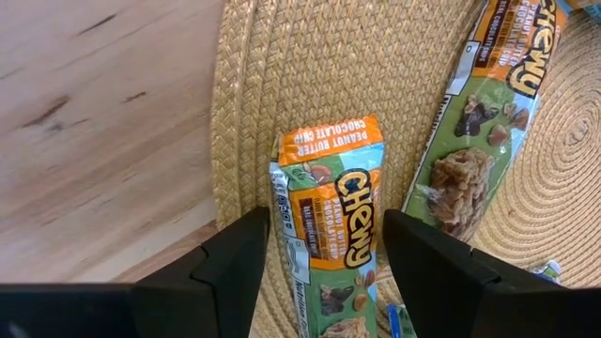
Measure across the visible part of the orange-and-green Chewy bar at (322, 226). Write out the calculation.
Physical span ≈ 3.1 cm
Endpoints: (283, 226), (374, 226)
Span in pixels = 374 - 283 = 91 px
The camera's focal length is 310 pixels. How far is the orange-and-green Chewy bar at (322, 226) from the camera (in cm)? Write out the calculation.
Depth = focal length · physical span / span in pixels = 310 · 3.1 / 91 = 10.6 cm
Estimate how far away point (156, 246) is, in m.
0.107
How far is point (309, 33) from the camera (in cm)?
9.7
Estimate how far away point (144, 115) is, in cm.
9.0
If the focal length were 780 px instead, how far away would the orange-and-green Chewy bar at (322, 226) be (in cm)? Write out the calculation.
Depth = focal length · physical span / span in pixels = 780 · 3.1 / 91 = 26.6 cm
